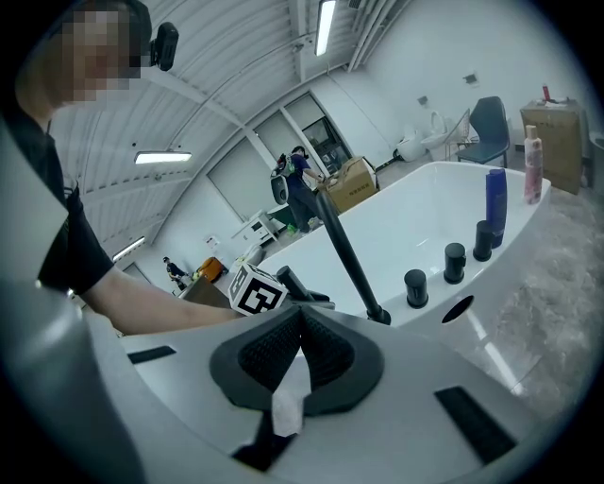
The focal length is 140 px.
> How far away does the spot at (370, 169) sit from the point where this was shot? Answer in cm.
196.3 centimetres.
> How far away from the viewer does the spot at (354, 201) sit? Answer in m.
2.259 metres.
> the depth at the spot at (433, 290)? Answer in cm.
26.0 centimetres.
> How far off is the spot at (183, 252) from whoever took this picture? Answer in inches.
154.3 inches.
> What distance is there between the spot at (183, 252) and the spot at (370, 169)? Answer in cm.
562.4 centimetres.
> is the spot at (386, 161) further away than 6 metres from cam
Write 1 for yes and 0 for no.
0
